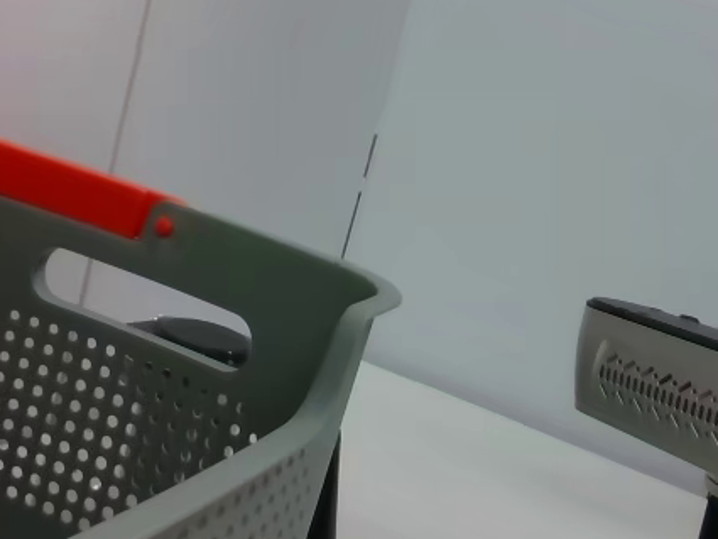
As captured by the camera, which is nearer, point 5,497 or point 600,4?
point 5,497

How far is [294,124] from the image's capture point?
2.711 ft

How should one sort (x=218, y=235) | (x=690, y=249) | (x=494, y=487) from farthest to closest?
(x=690, y=249) > (x=494, y=487) > (x=218, y=235)

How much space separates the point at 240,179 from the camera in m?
0.778

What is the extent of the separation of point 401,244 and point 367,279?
0.548 metres

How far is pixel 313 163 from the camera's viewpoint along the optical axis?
87.7cm

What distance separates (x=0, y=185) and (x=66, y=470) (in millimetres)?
133

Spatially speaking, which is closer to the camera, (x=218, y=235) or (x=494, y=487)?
(x=218, y=235)

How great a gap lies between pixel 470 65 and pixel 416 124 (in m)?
0.073

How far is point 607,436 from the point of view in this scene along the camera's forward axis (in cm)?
89.3

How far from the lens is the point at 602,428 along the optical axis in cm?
89.4

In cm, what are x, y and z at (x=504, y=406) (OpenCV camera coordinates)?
(13.1, 12.4, 92.8)

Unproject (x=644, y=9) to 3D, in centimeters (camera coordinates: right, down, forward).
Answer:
(23.9, -21.9, 85.3)

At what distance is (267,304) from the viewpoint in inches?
17.14

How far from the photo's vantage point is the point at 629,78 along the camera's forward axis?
863 millimetres

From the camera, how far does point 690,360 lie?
379mm

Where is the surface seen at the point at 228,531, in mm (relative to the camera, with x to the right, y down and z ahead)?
(-38, 77, 307)

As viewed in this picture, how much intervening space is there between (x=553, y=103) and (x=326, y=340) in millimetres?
531

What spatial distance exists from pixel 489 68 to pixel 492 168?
89 millimetres

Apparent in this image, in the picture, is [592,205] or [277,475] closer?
[277,475]

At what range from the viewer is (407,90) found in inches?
36.87

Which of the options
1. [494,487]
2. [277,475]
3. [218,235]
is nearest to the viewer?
[277,475]

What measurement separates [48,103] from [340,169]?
391 millimetres
